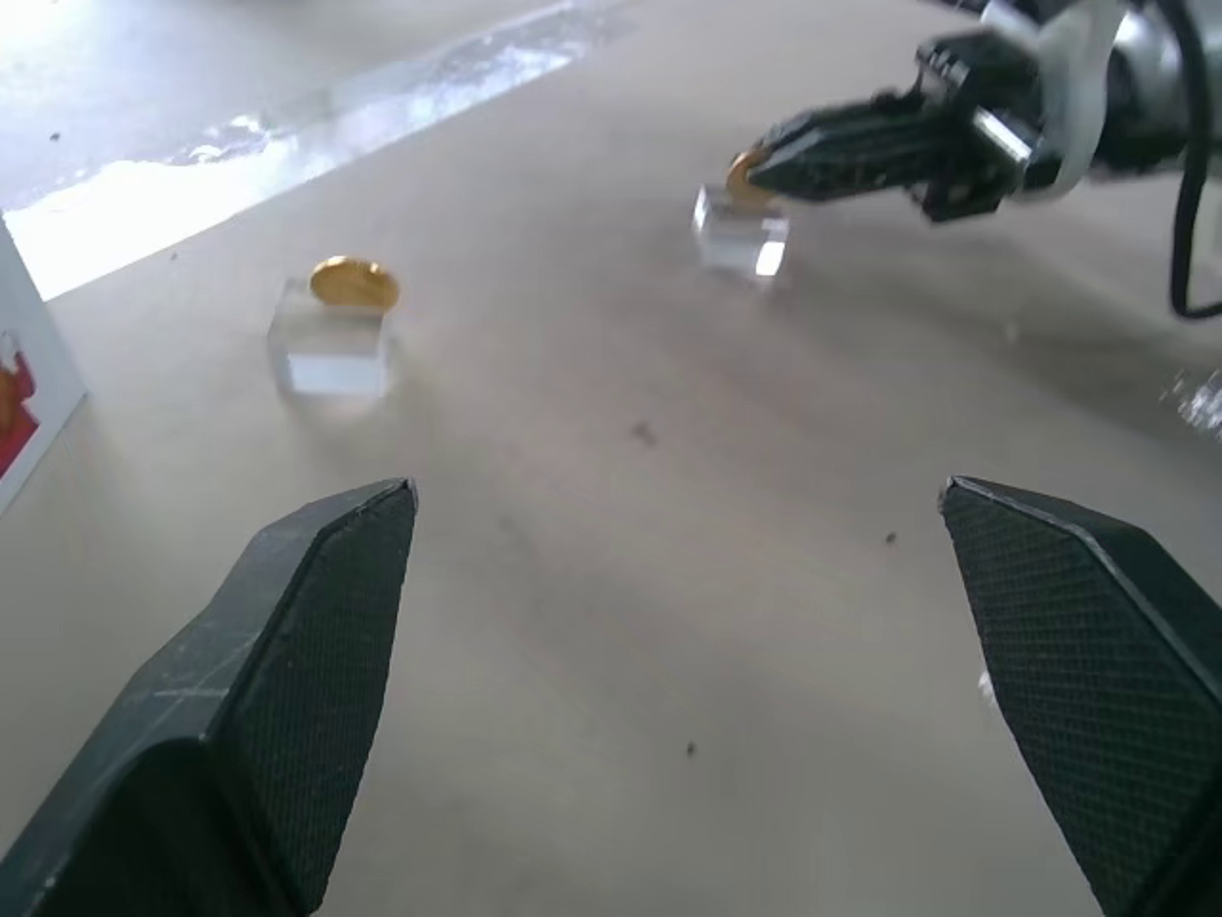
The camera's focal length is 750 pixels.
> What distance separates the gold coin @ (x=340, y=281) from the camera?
The distance between the camera and the gold coin @ (x=340, y=281) comes out to 221mm.
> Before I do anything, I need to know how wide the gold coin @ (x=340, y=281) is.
The breadth of the gold coin @ (x=340, y=281) is about 14mm.
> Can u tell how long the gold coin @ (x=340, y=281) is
The physical length of the gold coin @ (x=340, y=281) comes to roughly 25mm.
